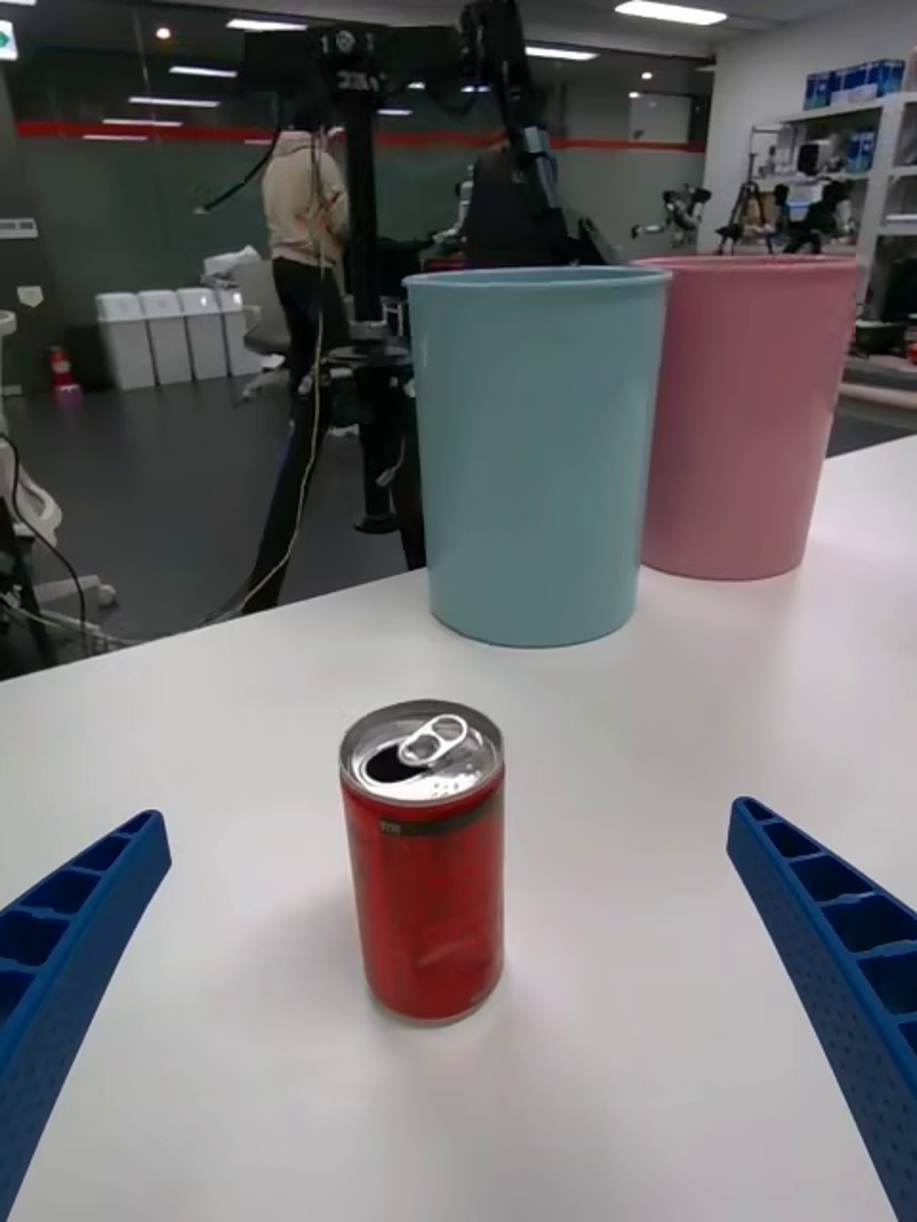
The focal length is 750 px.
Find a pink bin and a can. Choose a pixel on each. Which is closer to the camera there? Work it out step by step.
Pink bin: at (738, 421), depth ≈ 52.1 cm
Can: at (425, 862), depth ≈ 22.4 cm
Depths: 22.4 < 52.1
Answer: can
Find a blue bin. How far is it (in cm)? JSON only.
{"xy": [535, 459], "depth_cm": 43.4}
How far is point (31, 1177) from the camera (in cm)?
22.1
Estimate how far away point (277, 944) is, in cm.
29.3
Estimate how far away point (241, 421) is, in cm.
496.2
